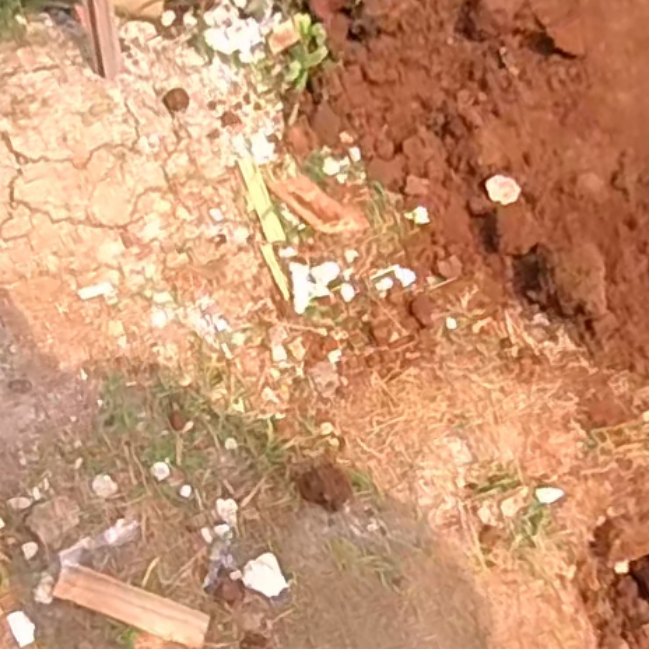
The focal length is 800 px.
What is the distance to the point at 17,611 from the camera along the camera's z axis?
3.304 feet

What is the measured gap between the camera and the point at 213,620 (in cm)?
106.9

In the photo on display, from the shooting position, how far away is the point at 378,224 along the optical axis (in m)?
1.46

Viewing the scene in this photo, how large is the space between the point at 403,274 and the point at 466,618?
0.57 meters

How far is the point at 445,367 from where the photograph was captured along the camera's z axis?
52.65 inches

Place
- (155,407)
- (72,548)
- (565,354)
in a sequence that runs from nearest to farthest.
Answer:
(72,548) → (155,407) → (565,354)

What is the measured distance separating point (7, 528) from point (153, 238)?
1.776ft

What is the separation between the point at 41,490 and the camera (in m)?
1.10

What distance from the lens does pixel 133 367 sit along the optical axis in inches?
48.85

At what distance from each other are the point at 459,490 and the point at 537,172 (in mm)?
633

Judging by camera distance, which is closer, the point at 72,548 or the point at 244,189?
the point at 72,548

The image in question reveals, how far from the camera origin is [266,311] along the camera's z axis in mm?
1343

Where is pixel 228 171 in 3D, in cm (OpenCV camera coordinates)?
(-17.7, -26.4, 144.7)

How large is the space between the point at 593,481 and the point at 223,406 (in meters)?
0.57

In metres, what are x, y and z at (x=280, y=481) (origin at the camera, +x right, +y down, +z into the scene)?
(-0.070, 0.241, 1.194)

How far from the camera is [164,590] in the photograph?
3.516ft

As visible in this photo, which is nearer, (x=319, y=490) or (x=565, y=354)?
(x=319, y=490)

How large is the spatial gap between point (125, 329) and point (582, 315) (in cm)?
73.5

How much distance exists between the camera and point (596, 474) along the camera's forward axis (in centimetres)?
126.9

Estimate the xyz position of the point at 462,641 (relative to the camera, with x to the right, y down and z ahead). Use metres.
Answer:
(0.183, 0.435, 1.091)

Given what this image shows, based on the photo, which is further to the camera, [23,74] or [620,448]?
[23,74]

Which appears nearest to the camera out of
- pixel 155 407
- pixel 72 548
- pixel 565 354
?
pixel 72 548

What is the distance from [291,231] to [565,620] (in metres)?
0.75
